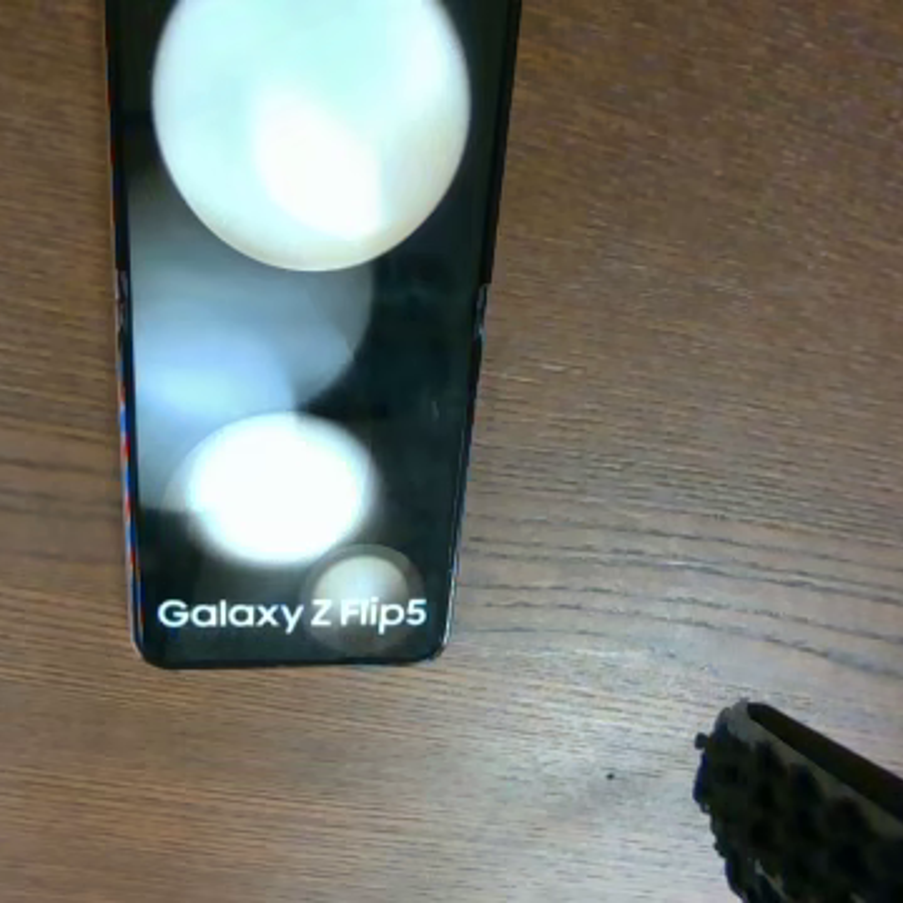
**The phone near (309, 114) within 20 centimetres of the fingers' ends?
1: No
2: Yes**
2

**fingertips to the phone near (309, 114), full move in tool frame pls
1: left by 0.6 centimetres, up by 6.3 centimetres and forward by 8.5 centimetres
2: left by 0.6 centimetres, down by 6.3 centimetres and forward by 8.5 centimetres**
1

